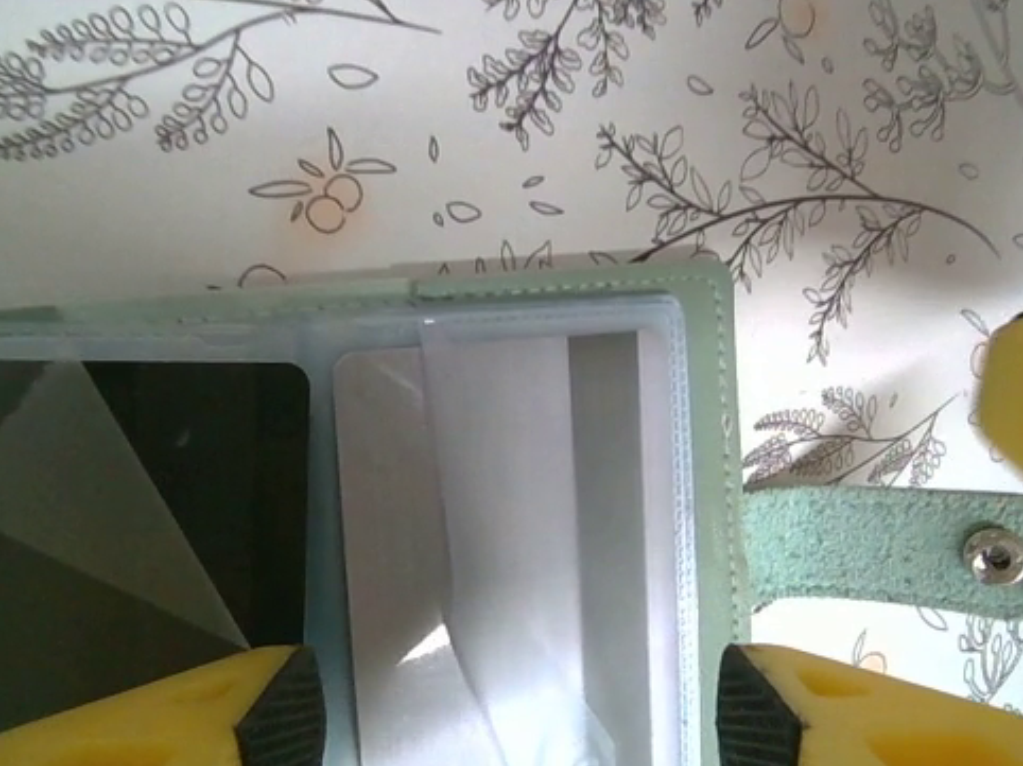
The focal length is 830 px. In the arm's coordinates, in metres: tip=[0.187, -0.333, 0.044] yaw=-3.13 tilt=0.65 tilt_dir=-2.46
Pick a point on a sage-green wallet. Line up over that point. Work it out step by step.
Sage-green wallet: at (535, 427)
Spot straight below the gripper: (433, 623)
Offset right in the picture ≈ 0.017 m
Offset up in the picture ≈ 0.026 m
Picture right, in the arm's axes = (cos(yaw), sin(yaw)) = (cos(-3.13), sin(-3.13)) = (-1.000, -0.012)
Picture up, in the arm's axes = (-sin(yaw), cos(yaw)) = (0.012, -1.000)
Move = offset right × picture right + offset up × picture up = 0.017 × (-1.000, -0.012) + 0.026 × (0.012, -1.000) = (-0.017, -0.026) m
Target = tip + move = (0.187, -0.333) + (-0.017, -0.026) = (0.170, -0.359) m
Length of the move = √((-0.017)² + (-0.026)²) = 0.031 m
Lined up before the move (within 0.02 m)? 0.031 ≥ 0.02, so no
